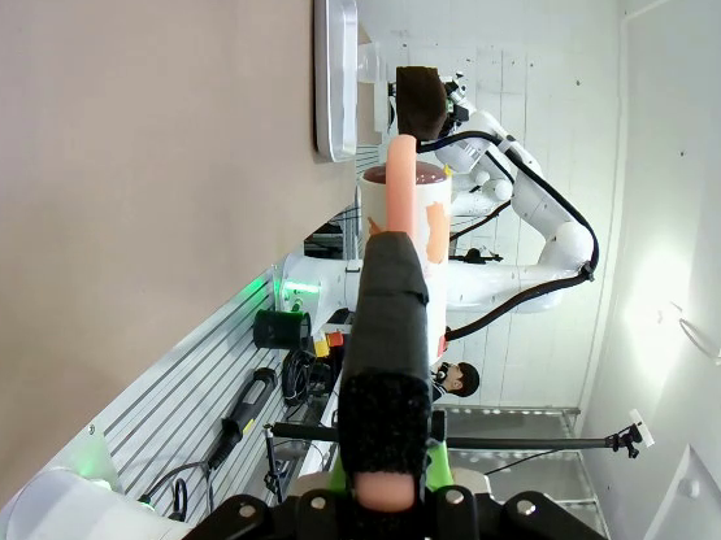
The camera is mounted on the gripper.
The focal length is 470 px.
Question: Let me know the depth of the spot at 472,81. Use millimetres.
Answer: I'd say 3673 millimetres.

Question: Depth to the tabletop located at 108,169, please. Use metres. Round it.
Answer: Maybe 0.27 metres.

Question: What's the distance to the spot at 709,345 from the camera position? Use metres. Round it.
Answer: Its depth is about 2.10 metres.

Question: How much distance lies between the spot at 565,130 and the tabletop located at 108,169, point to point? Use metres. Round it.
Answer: roughly 4.01 metres

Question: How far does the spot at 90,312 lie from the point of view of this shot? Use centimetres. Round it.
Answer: Estimated at 26 centimetres.

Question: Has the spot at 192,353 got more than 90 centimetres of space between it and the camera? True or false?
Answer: false

